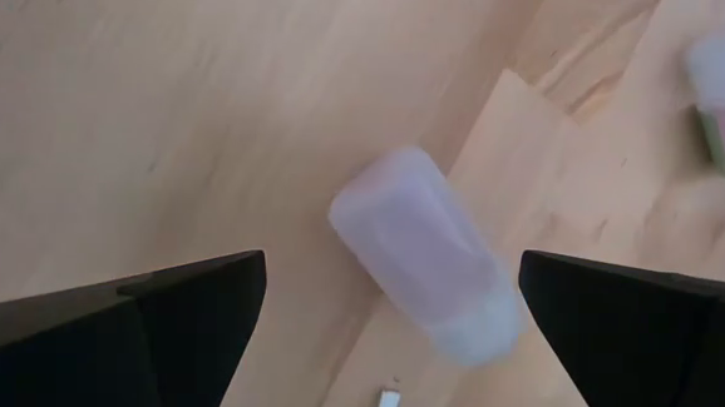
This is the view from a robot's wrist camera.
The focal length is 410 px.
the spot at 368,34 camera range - 12.3 centimetres
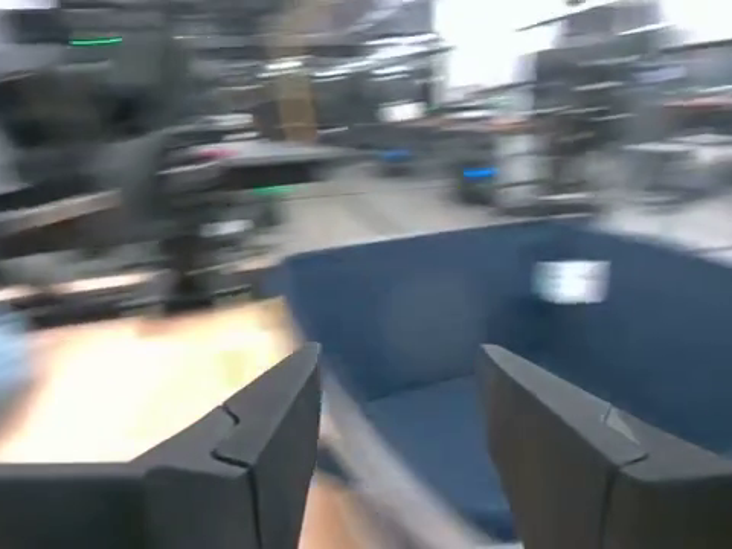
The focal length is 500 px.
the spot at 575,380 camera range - 44.9 centimetres
